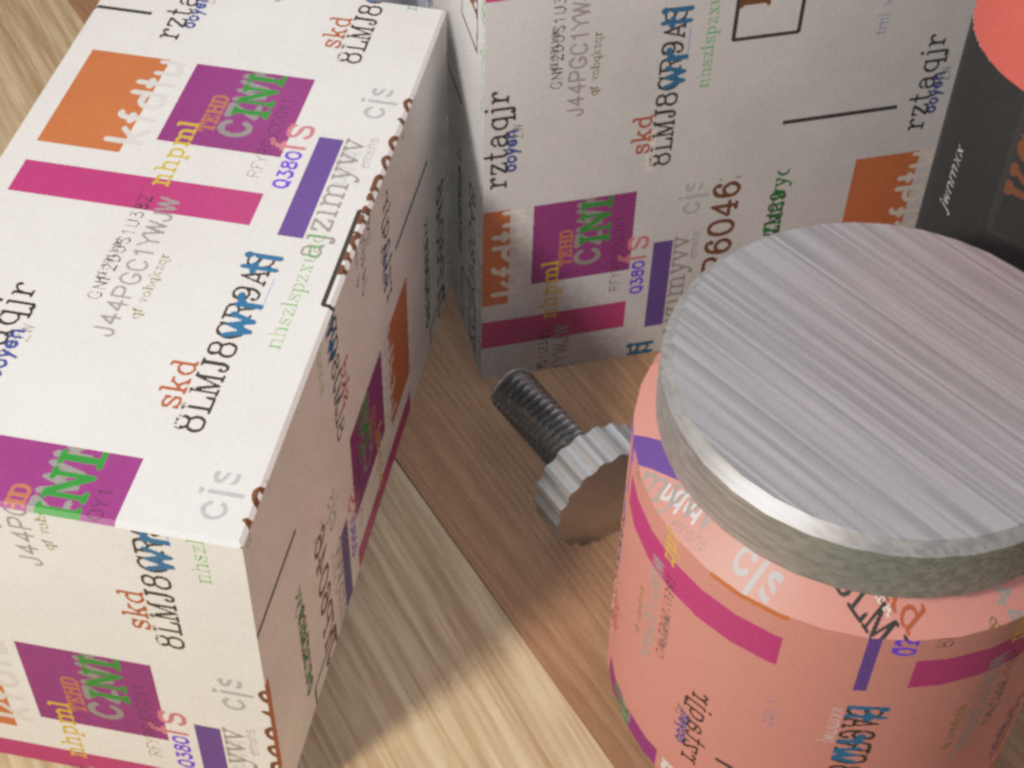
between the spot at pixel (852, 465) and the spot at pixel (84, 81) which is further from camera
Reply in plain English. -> The spot at pixel (84, 81) is more distant.
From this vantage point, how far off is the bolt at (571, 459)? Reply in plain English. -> Looks like 36.0 cm.
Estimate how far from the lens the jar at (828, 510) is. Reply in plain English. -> 26.2 cm, roughly.
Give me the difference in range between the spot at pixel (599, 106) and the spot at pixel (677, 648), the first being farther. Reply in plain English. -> 5.5 cm.
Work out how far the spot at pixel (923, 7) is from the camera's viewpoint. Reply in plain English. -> Approximately 35.7 cm.
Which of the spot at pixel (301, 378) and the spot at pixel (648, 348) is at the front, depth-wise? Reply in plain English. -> Pretty sure it's the spot at pixel (301, 378).
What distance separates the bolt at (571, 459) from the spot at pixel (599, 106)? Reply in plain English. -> 7.7 cm or so.
